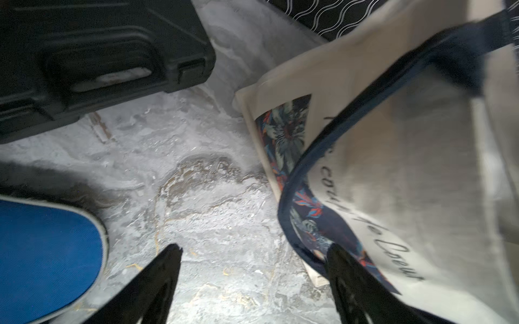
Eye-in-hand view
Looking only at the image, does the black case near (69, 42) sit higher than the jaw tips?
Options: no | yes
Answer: yes
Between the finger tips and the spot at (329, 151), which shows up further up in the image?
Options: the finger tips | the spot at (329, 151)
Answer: the spot at (329, 151)
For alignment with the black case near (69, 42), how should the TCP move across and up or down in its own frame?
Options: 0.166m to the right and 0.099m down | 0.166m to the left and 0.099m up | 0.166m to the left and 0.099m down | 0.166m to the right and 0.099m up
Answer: 0.166m to the left and 0.099m up
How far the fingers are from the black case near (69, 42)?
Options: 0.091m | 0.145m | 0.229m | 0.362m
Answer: 0.229m
